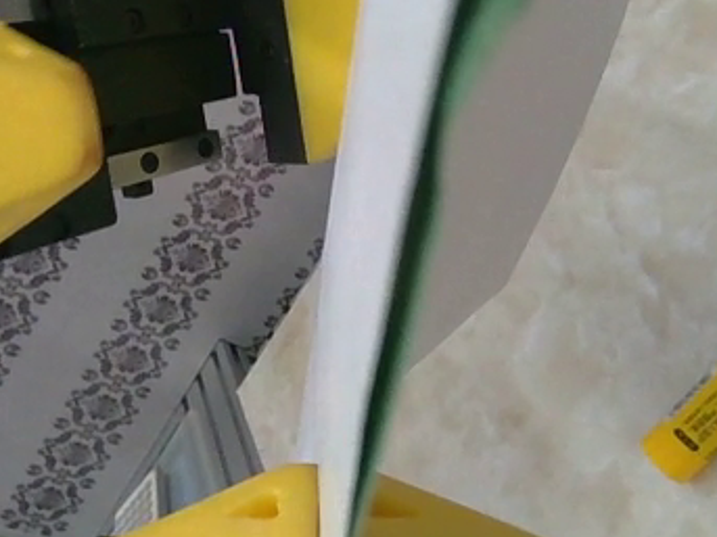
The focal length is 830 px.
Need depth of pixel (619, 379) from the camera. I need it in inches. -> About 16.8 inches.
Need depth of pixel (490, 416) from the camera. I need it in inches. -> About 19.2 inches.
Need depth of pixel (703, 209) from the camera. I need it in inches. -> About 16.5 inches.
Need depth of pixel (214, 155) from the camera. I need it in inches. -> About 9.3 inches.
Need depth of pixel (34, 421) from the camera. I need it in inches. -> About 30.5 inches.
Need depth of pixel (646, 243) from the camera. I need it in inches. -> About 17.3 inches.
